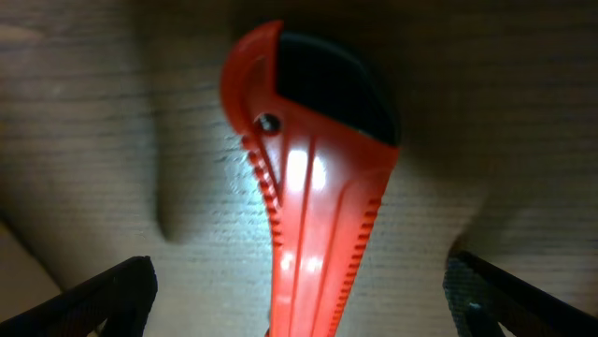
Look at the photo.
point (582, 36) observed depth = 6 centimeters.
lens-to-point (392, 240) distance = 10 centimeters.
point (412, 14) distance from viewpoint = 6 centimeters.
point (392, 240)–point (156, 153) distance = 8 centimeters.
